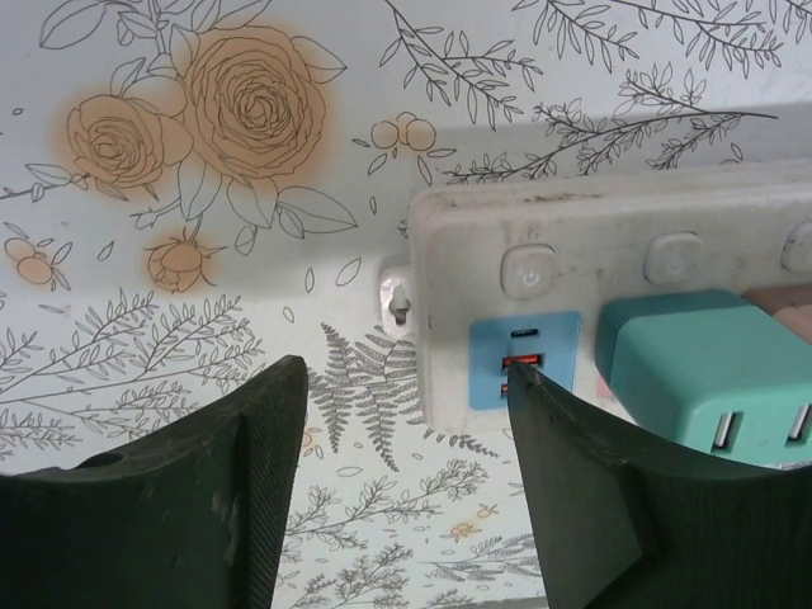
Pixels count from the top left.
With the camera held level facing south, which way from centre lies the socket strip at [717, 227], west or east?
West
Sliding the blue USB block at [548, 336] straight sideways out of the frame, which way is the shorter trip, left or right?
Right
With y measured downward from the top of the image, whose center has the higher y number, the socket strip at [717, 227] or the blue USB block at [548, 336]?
The blue USB block
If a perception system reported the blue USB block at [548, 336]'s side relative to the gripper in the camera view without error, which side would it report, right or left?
Right
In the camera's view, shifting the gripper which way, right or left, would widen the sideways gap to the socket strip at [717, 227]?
Left
